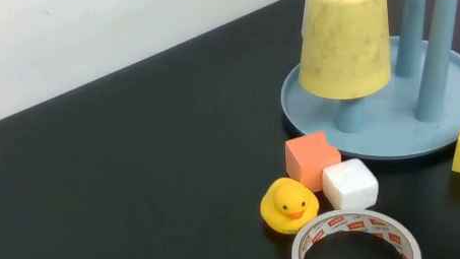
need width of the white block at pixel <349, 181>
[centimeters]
Somewhere near 4.3 cm.
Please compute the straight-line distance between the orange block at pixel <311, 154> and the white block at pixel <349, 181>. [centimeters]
roughly 4.0 cm
